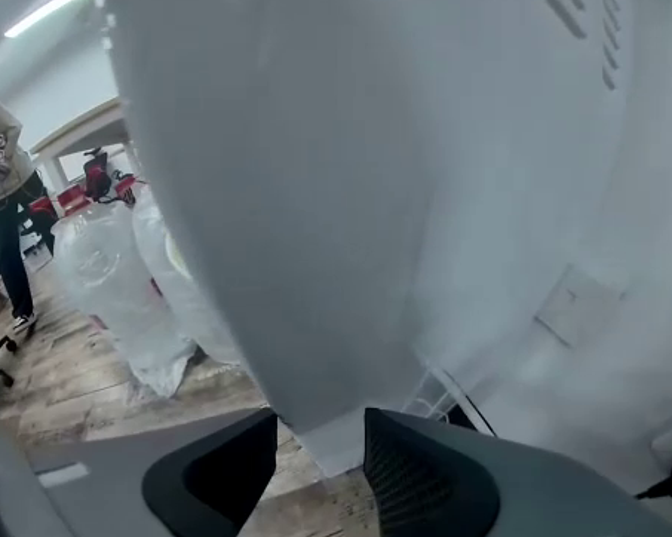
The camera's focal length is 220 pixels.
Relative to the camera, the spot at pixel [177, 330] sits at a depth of 19.9 in.
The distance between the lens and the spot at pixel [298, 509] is 10.3 in.
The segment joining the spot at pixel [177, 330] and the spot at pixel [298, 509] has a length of 20.6 in.
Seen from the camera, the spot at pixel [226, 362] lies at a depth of 20.3 in.
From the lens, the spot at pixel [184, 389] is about 17.8 in away.
